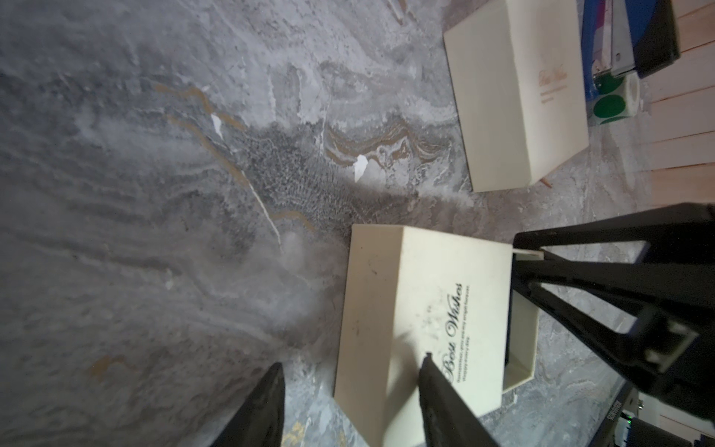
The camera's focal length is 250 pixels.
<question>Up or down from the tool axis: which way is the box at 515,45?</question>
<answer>up</answer>
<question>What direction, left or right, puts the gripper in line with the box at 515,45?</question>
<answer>right</answer>
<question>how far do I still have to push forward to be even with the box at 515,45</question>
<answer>~8.7 cm</answer>
